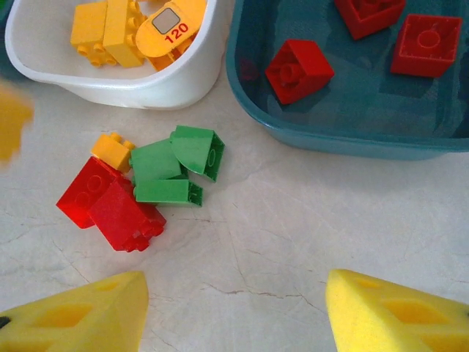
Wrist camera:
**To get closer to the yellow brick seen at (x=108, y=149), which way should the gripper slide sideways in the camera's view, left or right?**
left

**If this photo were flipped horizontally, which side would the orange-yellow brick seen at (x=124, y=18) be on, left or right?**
right

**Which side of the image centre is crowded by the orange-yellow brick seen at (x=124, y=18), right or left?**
left

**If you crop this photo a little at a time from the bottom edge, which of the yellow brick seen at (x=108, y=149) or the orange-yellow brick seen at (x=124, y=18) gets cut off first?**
the yellow brick

